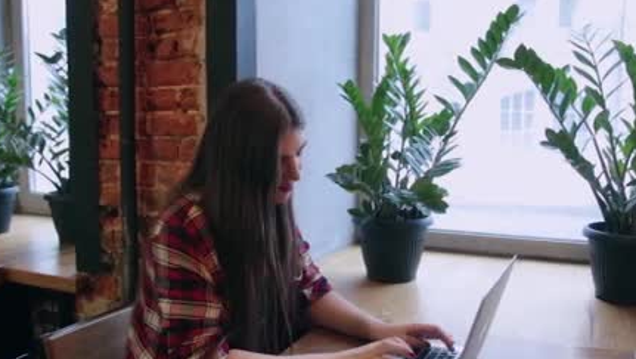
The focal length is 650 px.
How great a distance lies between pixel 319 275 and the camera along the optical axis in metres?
1.57

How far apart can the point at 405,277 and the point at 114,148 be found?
92cm

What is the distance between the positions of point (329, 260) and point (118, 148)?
0.78 m

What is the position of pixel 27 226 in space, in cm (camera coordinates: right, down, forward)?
(-120, 20, 268)

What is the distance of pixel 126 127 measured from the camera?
180 centimetres

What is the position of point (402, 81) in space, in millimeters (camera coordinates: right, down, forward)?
(244, -283, 1908)

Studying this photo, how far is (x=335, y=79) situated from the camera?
2.21 metres

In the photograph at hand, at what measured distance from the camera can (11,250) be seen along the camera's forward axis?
2.27m

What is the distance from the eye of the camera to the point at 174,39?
176 cm

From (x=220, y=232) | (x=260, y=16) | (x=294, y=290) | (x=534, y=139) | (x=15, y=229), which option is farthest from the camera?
(x=15, y=229)

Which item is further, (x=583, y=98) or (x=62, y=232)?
(x=62, y=232)

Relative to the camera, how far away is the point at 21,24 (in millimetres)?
2929

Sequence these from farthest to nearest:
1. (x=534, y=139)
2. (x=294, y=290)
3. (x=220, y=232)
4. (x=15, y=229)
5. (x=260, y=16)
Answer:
(x=15, y=229) → (x=534, y=139) → (x=260, y=16) → (x=294, y=290) → (x=220, y=232)

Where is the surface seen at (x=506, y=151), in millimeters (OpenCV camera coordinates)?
(640, -95, 2221)

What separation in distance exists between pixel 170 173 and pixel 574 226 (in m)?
1.32

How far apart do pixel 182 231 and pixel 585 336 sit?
932 mm

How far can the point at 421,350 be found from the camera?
4.27 feet

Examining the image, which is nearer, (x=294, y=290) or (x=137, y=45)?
(x=294, y=290)

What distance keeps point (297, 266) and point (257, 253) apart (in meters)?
0.24

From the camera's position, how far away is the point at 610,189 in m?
1.66

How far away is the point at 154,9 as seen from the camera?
1.79m

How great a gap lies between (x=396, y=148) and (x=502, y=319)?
27.7 inches

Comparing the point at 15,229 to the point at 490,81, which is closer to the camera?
the point at 490,81
